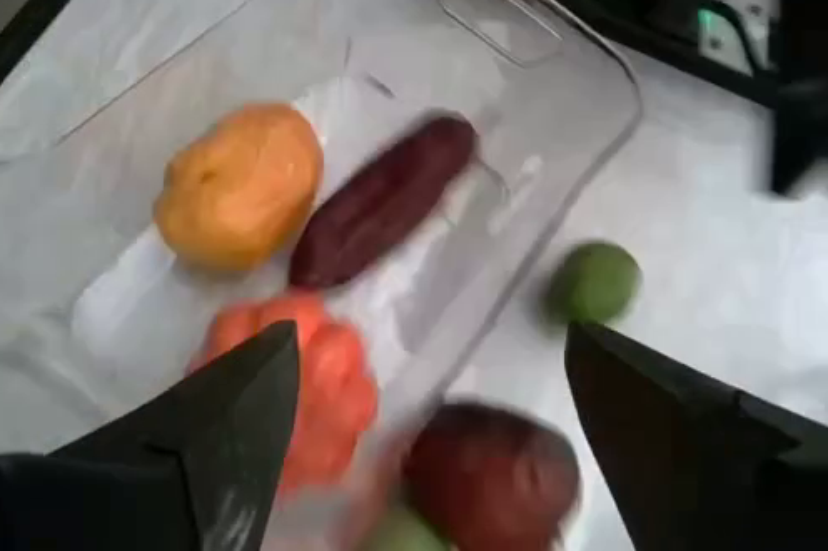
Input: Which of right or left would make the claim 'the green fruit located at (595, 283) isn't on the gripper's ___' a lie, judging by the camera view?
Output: Right.
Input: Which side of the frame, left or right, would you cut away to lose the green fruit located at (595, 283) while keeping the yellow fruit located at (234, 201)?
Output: Right.
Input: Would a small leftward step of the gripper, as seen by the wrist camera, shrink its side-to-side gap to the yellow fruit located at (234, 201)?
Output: Yes.
